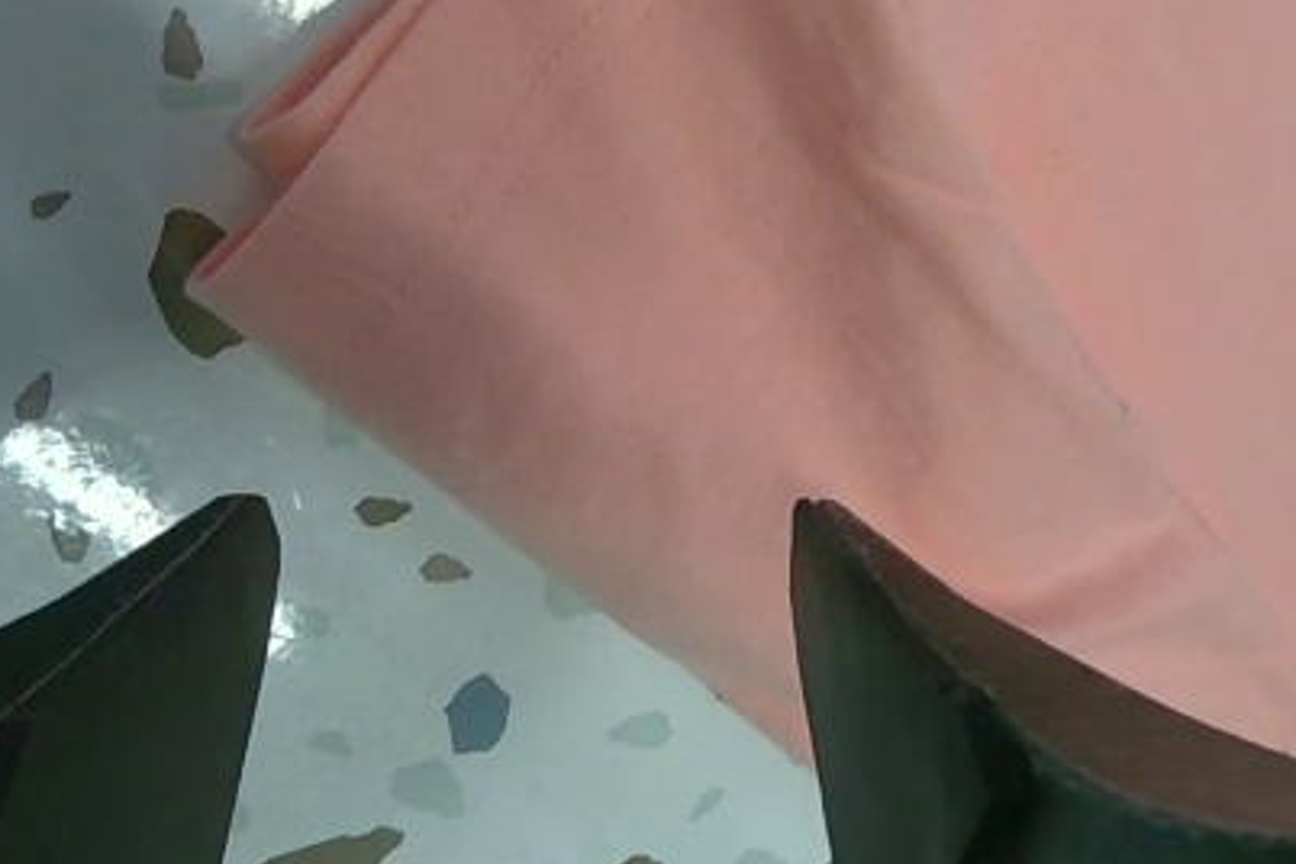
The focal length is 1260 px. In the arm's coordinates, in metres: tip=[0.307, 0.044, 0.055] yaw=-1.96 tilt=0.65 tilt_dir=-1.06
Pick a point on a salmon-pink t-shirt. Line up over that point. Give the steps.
Salmon-pink t-shirt: pixel (1010, 101)
Going straight down, the gripper lands at: (416, 393)
Error right in the picture ≈ 0.113 m
Error up in the picture ≈ 0.035 m
Picture right, in the arm's axes = (cos(yaw), sin(yaw)) = (cos(-1.96), sin(-1.96)) = (-0.379, -0.925)
Picture up, in the arm's axes = (-sin(yaw), cos(yaw)) = (0.925, -0.379)
Move = error right * picture right + error up * picture up = 0.113 * (-0.379, -0.925) + 0.035 * (0.925, -0.379) = (-0.010, -0.118) m
New position = tip + move = (0.307, 0.044) + (-0.010, -0.118) = (0.297, -0.074) m
Length of the move = sqrt((-0.010)^2 + (-0.118)^2) = 0.118 m
Lined up before moving (within 0.02 m)? 0.118 >= 0.02, so no
